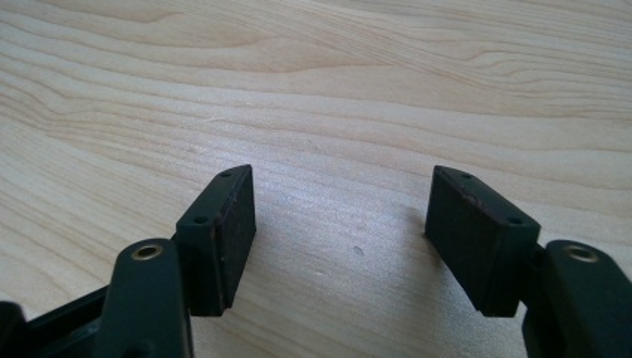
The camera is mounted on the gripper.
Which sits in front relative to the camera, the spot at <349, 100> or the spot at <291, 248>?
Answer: the spot at <291, 248>
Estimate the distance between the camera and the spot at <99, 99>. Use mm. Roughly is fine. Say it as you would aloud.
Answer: one hundred thirty-three millimetres
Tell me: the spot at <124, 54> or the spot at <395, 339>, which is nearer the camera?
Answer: the spot at <395, 339>
